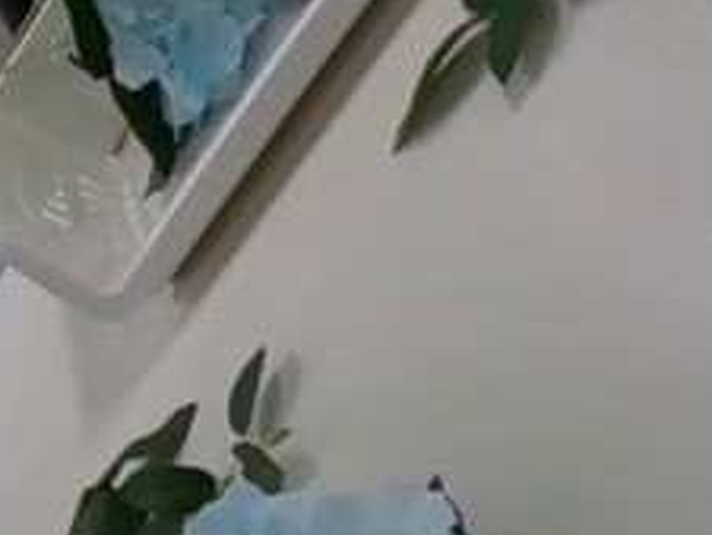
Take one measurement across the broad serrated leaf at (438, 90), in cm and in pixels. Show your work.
Real size ≈ 6.9 cm
Opposite edges: (399, 150), (484, 23)
Size in pixels = sqrt((484 - 399)^2 + (150 - 23)^2) = 153 px
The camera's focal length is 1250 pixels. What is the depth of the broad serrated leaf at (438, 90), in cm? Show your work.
Depth = focal length * real size / size in pixels = 1250 * 6.9 / 153 = 56.4 cm
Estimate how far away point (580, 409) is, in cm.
42.0
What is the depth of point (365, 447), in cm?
51.8
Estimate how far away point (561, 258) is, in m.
0.463
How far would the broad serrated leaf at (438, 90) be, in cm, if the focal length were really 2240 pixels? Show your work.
Depth = focal length * real size / size in pixels = 2240 * 6.9 / 153 = 101.0 cm
